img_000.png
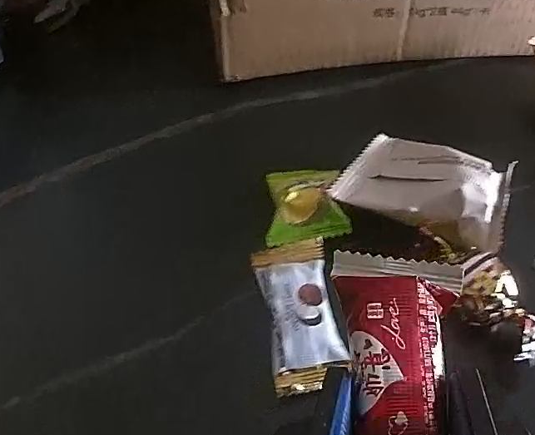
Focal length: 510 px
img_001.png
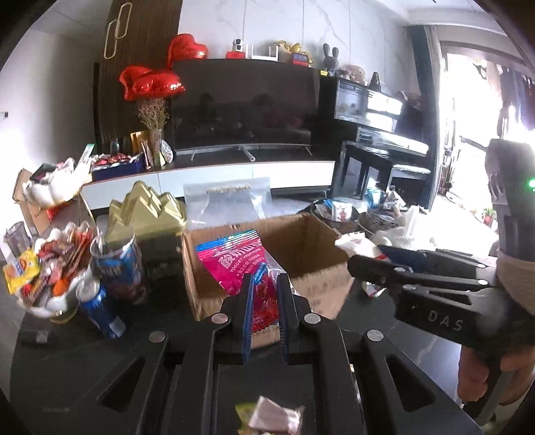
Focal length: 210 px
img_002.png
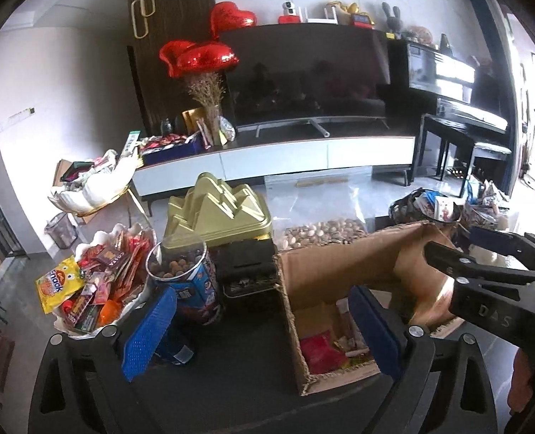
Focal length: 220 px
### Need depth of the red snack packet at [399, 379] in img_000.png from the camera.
approx. 4.3 inches

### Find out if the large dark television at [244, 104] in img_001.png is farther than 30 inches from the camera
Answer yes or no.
yes

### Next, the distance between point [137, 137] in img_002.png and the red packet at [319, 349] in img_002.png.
approx. 19.8 inches

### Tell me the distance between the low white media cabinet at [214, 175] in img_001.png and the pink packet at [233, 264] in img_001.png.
approx. 49.6 inches

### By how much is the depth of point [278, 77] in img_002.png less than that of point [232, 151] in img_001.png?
12.6 inches

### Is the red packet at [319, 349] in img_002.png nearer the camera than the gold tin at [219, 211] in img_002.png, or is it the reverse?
the red packet

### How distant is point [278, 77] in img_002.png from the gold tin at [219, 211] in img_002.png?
approx. 49.6 inches

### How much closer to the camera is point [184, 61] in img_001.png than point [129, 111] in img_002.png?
59.0 inches

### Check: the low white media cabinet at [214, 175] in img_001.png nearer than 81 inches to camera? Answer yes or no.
yes

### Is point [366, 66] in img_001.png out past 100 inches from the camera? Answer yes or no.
no

